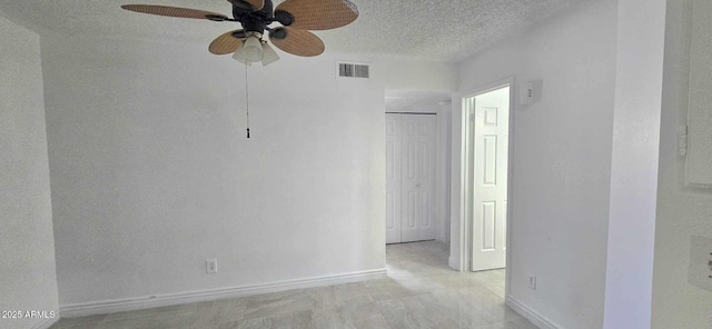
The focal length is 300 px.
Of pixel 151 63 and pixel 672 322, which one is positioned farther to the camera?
pixel 151 63

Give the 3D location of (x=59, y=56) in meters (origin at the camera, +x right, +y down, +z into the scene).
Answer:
(-2.36, -0.86, 2.36)

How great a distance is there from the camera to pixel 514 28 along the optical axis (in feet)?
7.54

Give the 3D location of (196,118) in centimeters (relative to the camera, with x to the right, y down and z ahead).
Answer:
(-141, -41, 261)

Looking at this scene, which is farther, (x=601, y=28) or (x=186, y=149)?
(x=186, y=149)

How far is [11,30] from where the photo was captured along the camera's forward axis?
81.1 inches

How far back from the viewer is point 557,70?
211 centimetres

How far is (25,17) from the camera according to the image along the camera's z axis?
2.03 metres

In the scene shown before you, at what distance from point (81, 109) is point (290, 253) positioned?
2126 millimetres

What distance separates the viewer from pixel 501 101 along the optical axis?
10.8 feet

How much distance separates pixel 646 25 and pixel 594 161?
0.79 meters

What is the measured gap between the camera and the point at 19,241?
2086mm

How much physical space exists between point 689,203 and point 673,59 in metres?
0.33

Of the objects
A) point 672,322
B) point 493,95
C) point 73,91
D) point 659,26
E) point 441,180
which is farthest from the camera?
point 441,180

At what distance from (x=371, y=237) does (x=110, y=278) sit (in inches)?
91.9

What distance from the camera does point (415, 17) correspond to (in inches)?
82.7

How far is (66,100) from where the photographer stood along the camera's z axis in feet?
7.82

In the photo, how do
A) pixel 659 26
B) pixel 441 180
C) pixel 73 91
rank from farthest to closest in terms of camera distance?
pixel 441 180 → pixel 73 91 → pixel 659 26

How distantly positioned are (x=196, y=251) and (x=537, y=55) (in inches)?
129

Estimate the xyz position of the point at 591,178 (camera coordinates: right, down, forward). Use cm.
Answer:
(150, 9, 190)

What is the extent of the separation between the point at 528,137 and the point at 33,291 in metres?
3.95

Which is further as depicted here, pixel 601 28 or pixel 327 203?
pixel 327 203

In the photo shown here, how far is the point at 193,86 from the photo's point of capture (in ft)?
8.54
